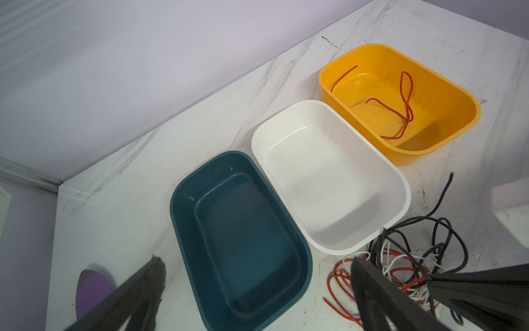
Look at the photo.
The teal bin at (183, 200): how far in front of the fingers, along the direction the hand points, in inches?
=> Approximately 8.7 in
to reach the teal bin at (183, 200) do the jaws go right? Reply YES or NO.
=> NO
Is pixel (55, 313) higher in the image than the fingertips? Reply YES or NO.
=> NO
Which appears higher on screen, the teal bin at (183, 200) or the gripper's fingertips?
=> The teal bin at (183, 200)
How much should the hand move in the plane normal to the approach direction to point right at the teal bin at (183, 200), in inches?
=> 5.4 in left / 5.0 in down
